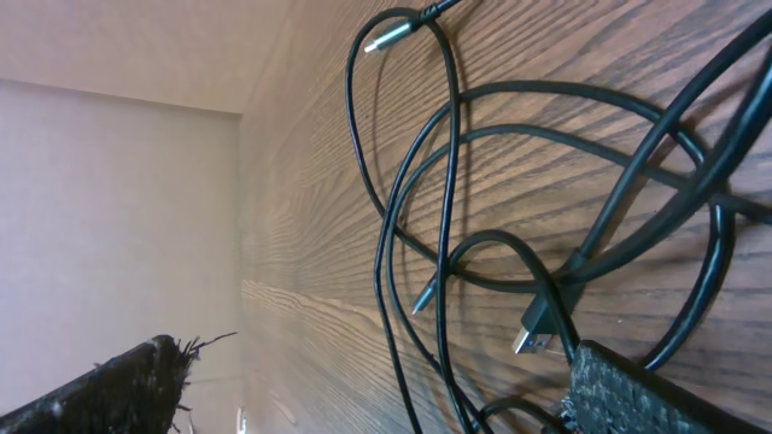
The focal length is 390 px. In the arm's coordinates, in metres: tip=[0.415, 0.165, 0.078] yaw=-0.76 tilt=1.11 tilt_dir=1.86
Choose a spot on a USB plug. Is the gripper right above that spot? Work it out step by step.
USB plug: at (530, 335)
Where the gripper would land: (602, 317)
Error right in the image ≈ -0.024 m
Error up in the image ≈ -0.012 m
Image right, in the arm's axes = (cos(yaw), sin(yaw)) = (cos(-0.76), sin(-0.76)) = (0.725, -0.689)
Image up, in the arm's axes = (-sin(yaw), cos(yaw)) = (0.689, 0.725)
Move = error right × image right + error up × image up = -0.024 × (0.725, -0.689) + (-0.012) × (0.689, 0.725) = (-0.026, 0.008) m
Goal = tip + move = (0.415, 0.165) + (-0.026, 0.008) = (0.389, 0.173) m
Distance to move = √((-0.026)² + 0.008²) = 0.027 m
Lined up (within 0.02 m)? 0.027 ≥ 0.02, so no
